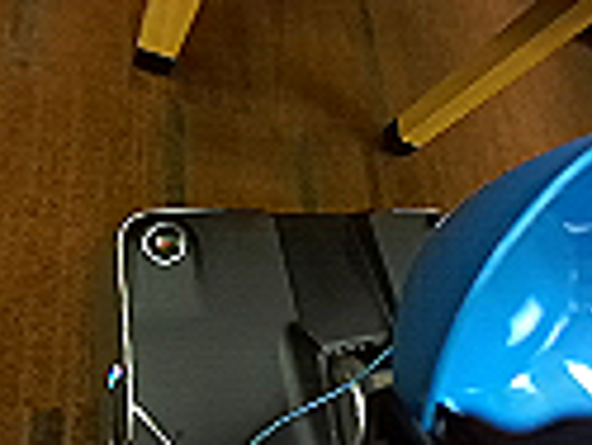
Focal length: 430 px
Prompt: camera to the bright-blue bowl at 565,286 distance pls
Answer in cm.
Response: 17.7

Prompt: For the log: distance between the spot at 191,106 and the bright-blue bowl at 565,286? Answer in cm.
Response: 92.4

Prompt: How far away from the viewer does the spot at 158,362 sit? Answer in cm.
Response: 53.0

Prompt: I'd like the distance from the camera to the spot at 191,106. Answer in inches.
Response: 38.7

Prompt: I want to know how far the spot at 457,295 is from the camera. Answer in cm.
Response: 12.9

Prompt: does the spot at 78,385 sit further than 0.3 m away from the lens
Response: yes

